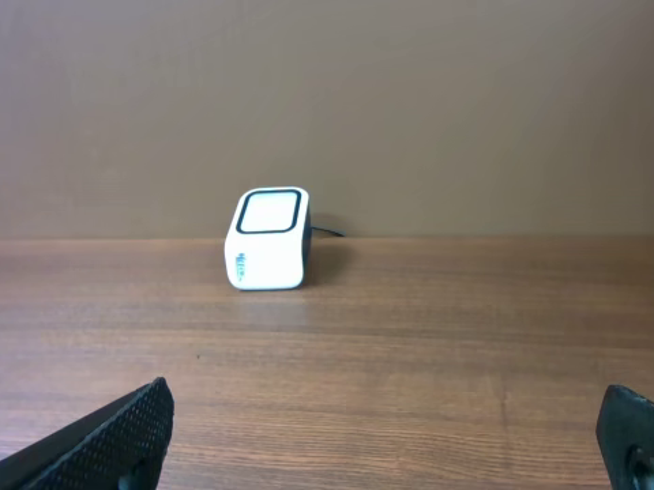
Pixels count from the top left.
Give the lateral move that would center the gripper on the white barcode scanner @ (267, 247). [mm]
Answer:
For the white barcode scanner @ (267, 247): 136 millimetres left.
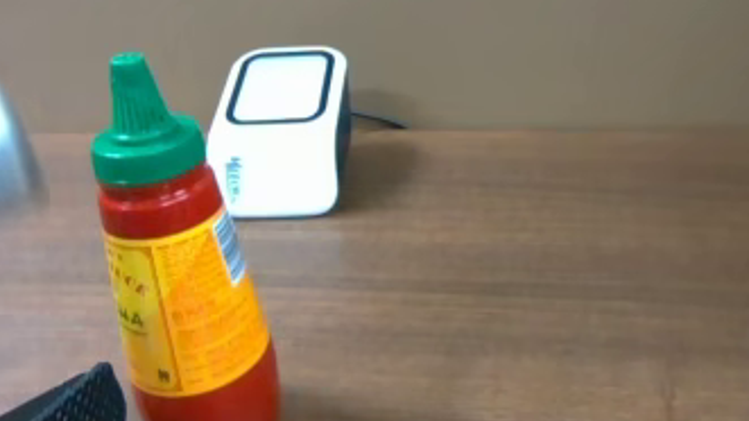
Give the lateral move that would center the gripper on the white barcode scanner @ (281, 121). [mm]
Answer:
For the white barcode scanner @ (281, 121): 140 millimetres left.
